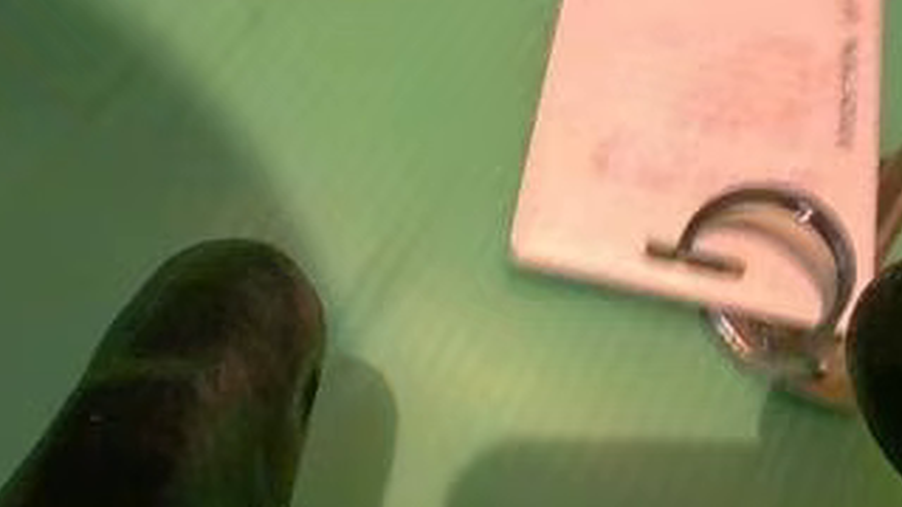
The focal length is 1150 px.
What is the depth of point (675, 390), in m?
0.145
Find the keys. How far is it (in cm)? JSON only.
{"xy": [827, 271], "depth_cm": 15.1}
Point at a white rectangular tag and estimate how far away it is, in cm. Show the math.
Position in the image: (714, 105)
Opposite edges: (551, 57), (879, 128)
Size in pixels = √((879 - 551)² + (128 - 57)²) = 336 px
Real size ≈ 4.9 cm
Distance from the camera = focal length × real size / size in pixels = 1150 × 4.9 / 336 = 16.8 cm
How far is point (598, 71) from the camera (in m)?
0.166
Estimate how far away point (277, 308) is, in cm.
9.2
